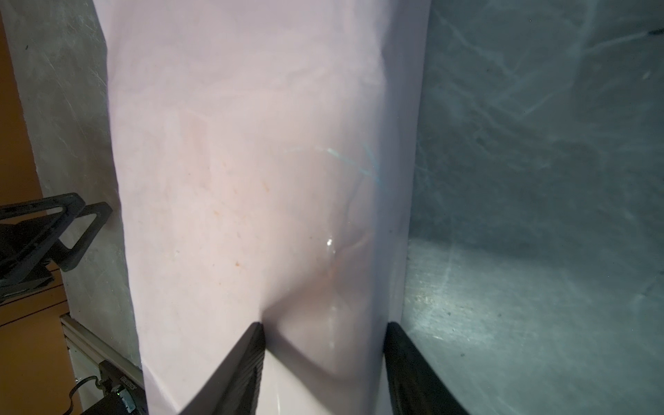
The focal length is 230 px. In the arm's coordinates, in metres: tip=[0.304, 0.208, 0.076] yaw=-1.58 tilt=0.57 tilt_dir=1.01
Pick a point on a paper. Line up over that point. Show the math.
Paper: pixel (264, 98)
Where the gripper would land: (322, 333)
Offset right in the picture ≈ -0.007 m
Offset up in the picture ≈ 0.082 m
Picture right, in the arm's axes = (cos(yaw), sin(yaw)) = (cos(-1.58), sin(-1.58)) = (-0.009, -1.000)
Picture up, in the arm's axes = (-sin(yaw), cos(yaw)) = (1.000, -0.009)
Move = offset right * picture right + offset up * picture up = -0.007 * (-0.009, -1.000) + 0.082 * (1.000, -0.009) = (0.082, 0.006) m
Target = tip + move = (0.304, 0.208) + (0.082, 0.006) = (0.386, 0.214) m
Distance to move = sqrt(0.082^2 + 0.006^2) = 0.082 m
Lined up to begin with (within 0.02 m)? 0.082 >= 0.02, so no
